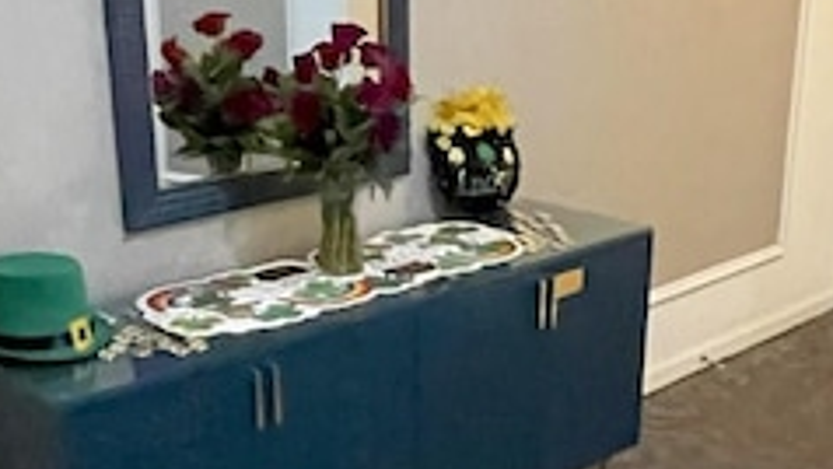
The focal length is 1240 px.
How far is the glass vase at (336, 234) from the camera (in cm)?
253.1
